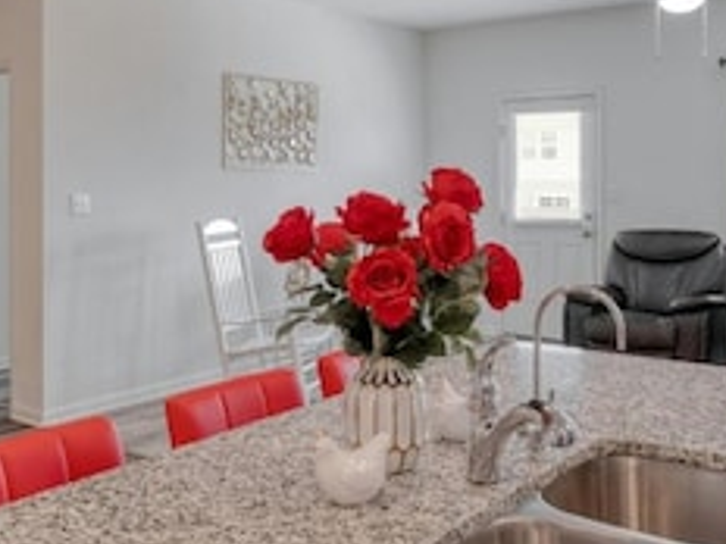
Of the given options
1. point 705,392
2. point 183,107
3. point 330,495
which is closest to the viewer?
point 330,495

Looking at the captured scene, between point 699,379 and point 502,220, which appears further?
point 502,220

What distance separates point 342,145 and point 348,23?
948 mm

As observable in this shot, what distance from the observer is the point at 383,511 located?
4.64 feet

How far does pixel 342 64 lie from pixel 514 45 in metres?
1.46

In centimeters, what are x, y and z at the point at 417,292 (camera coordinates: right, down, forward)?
(8, 3, 140)

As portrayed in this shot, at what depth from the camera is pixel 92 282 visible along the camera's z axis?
505cm

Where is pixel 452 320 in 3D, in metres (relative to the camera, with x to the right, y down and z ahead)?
(0.14, 0.07, 1.47)

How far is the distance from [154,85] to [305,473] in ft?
13.7

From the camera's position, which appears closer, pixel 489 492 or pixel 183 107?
pixel 489 492

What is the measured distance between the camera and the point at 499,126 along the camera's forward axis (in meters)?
7.42

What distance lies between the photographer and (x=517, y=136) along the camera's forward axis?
291 inches

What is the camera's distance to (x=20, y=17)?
15.6 feet

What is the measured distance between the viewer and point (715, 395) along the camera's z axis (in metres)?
2.14

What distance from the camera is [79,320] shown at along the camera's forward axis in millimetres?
5008

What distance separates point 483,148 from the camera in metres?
7.53

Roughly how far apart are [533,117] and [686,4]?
290 centimetres

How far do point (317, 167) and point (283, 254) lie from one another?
17.3 ft

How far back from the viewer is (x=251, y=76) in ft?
19.7

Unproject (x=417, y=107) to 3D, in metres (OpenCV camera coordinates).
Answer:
(0.46, -1.43, 7.76)

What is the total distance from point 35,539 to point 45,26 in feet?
13.0

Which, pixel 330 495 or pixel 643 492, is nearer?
pixel 330 495

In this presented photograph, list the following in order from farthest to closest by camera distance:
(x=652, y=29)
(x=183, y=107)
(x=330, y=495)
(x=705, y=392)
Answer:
(x=652, y=29) → (x=183, y=107) → (x=705, y=392) → (x=330, y=495)
